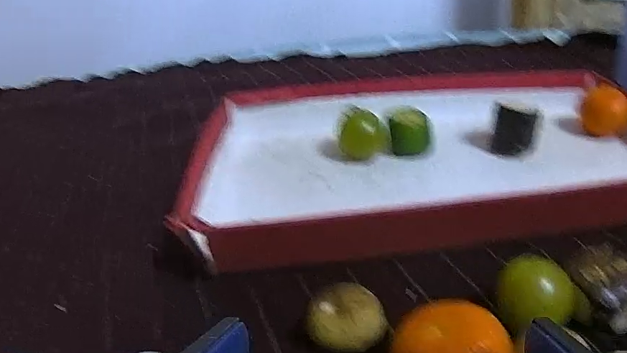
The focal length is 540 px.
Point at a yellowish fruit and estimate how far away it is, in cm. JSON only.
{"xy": [345, 316], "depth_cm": 20.8}
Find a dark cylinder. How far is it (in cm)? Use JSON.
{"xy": [513, 129], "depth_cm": 35.9}
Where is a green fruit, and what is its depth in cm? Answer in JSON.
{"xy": [535, 291], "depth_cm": 20.9}
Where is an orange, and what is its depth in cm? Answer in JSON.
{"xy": [605, 110], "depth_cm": 38.3}
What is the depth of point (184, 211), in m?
0.25
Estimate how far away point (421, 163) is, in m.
0.36
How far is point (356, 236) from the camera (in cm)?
25.7
